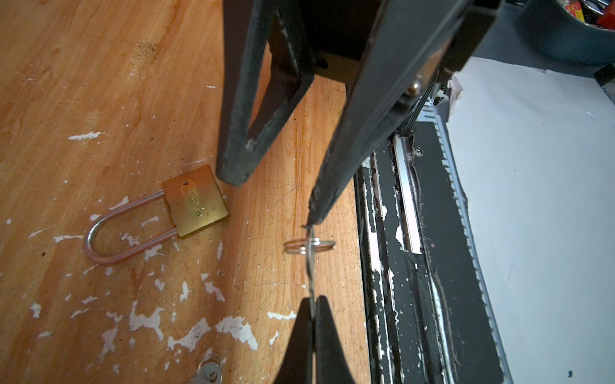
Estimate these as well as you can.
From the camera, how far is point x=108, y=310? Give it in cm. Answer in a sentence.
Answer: The camera depth at point x=108, y=310 is 17.6 cm.
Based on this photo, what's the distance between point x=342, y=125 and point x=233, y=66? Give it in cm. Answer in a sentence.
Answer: A string stretched from point x=342, y=125 to point x=233, y=66 would measure 4.1 cm.
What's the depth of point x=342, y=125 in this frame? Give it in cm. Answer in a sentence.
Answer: Along the camera's viewing axis, point x=342, y=125 is 6.5 cm out.
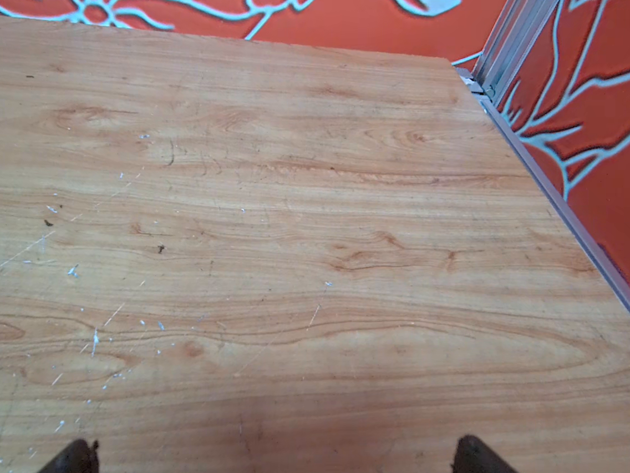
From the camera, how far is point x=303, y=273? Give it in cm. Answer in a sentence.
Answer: The camera depth at point x=303, y=273 is 22.1 cm.
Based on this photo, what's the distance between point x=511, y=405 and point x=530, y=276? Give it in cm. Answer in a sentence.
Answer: A string stretched from point x=511, y=405 to point x=530, y=276 would measure 9.2 cm.
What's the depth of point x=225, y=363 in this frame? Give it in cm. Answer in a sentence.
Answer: Along the camera's viewing axis, point x=225, y=363 is 17.7 cm out.
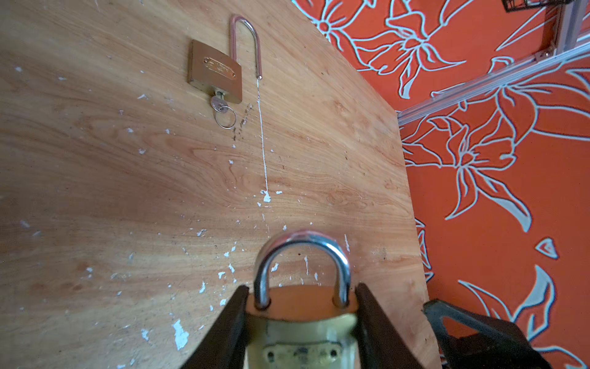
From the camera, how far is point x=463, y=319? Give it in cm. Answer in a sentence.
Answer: The camera depth at point x=463, y=319 is 16.9 cm.
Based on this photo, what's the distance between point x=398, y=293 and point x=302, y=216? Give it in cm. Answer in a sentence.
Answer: A string stretched from point x=398, y=293 to point x=302, y=216 would measure 31.3 cm.
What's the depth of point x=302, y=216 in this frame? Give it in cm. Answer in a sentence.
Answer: Along the camera's viewing axis, point x=302, y=216 is 29.1 cm out.
